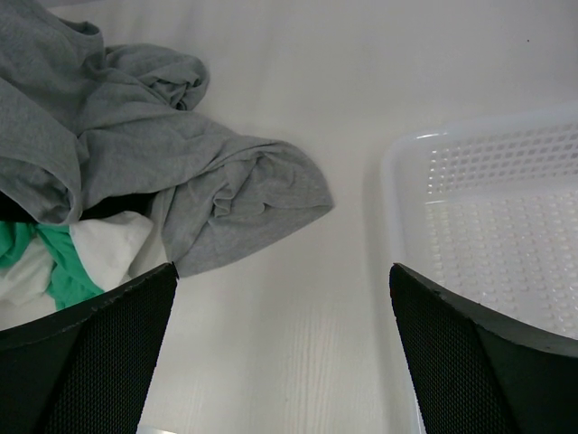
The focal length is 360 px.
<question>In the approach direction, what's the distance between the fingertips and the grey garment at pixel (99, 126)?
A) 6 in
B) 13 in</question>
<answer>B)</answer>
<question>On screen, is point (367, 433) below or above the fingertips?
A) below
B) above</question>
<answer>A)</answer>
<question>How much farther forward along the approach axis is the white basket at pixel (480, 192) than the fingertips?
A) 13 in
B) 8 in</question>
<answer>B)</answer>
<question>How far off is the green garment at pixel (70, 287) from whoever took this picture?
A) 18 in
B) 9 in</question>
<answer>A)</answer>
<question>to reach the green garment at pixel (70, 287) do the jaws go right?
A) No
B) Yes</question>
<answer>A)</answer>
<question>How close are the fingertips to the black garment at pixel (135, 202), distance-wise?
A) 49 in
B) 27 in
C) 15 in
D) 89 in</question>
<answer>C)</answer>
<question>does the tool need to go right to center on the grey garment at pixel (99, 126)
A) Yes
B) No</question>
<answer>B)</answer>
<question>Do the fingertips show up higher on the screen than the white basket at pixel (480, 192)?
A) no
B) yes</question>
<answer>A)</answer>
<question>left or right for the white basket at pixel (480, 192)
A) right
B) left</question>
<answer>A)</answer>
